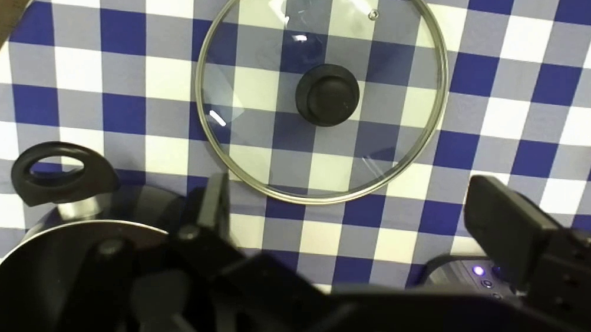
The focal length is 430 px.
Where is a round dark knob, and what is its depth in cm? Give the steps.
Pixel: (327, 93)
Opposite edges: (296, 95), (359, 95)
Size in the image = 359 - 296 = 63 px
Actual size ≈ 5.7 cm
Distance from the camera = focal length * actual size / size in the image = 430 * 5.7 / 63 = 38.9 cm
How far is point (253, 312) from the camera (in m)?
0.088
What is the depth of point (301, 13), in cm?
41.5
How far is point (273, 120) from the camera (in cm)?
44.8
